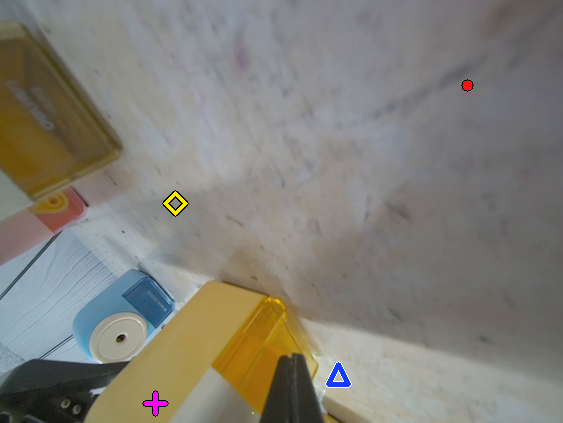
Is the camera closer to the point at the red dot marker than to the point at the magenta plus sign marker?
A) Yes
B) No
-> A
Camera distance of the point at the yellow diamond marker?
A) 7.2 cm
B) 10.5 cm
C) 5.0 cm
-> B
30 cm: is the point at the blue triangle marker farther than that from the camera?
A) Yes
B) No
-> B
